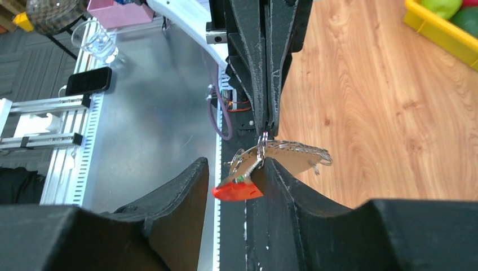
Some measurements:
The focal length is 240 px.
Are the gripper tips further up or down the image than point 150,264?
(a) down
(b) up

b

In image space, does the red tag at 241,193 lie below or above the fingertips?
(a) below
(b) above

a

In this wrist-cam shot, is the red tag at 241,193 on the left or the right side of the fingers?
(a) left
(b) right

b

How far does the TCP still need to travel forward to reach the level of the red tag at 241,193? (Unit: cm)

0.9 centimetres.

